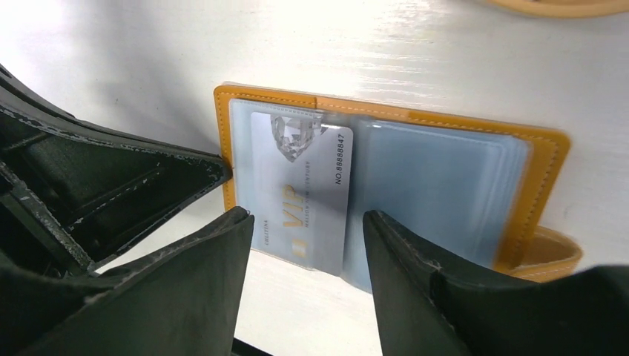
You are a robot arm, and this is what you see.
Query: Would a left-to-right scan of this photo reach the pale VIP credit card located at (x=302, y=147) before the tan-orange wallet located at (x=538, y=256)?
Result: yes
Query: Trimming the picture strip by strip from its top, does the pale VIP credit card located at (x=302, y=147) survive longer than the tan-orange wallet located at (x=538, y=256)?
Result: no
